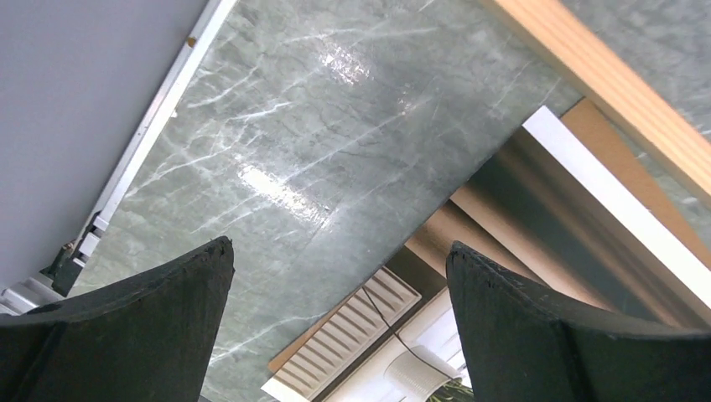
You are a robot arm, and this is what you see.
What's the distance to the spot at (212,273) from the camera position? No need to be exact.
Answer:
about 13 centimeters
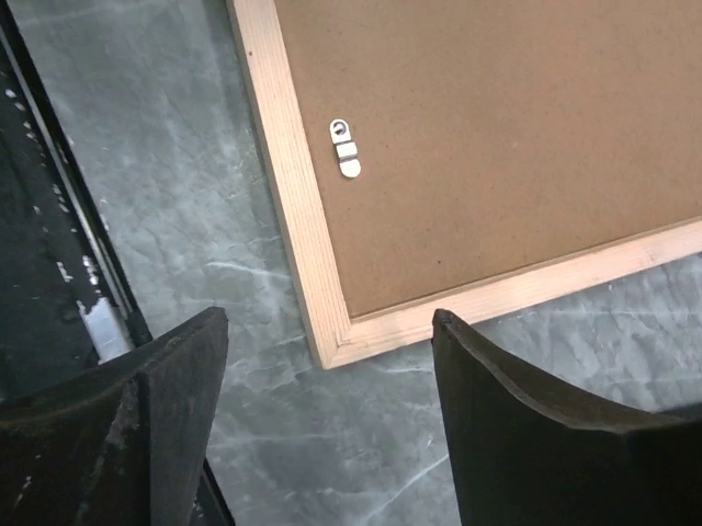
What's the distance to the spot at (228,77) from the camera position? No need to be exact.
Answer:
about 19 centimeters
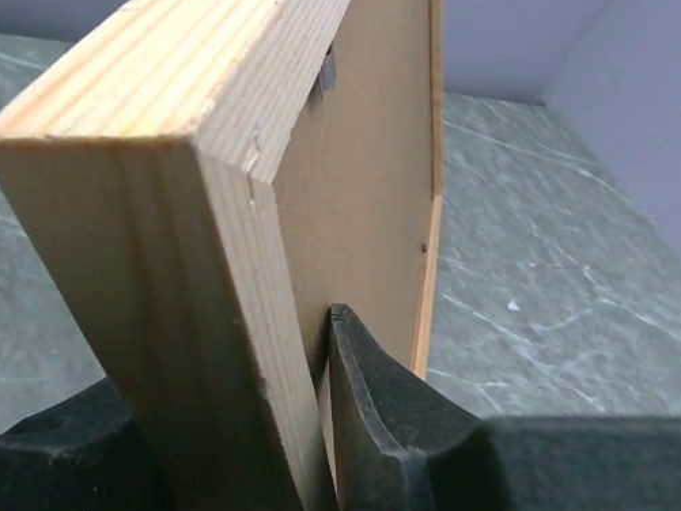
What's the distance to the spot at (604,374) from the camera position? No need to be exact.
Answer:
about 51 centimeters
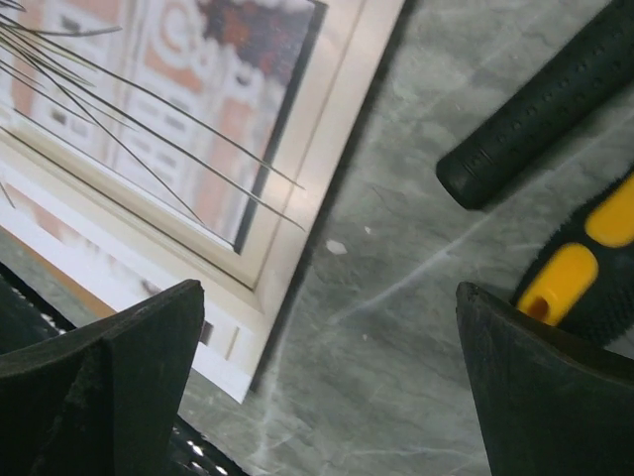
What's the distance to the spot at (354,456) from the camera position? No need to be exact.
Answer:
about 19 centimeters
